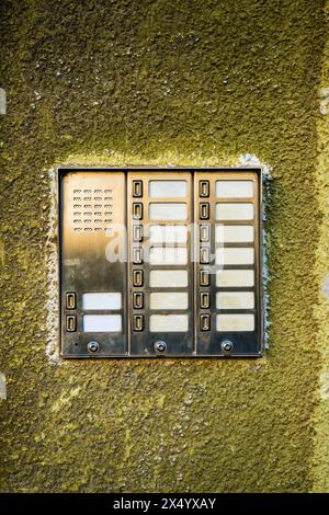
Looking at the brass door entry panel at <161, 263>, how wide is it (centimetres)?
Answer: 30 cm
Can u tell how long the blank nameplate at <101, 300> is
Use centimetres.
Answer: 6 cm
